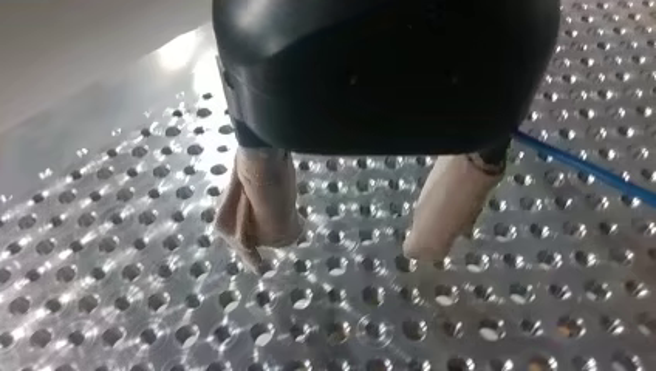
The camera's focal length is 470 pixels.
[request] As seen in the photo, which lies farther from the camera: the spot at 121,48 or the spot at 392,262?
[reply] The spot at 121,48
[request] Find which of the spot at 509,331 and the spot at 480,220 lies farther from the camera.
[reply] The spot at 480,220
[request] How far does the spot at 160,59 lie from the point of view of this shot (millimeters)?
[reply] About 289 mm
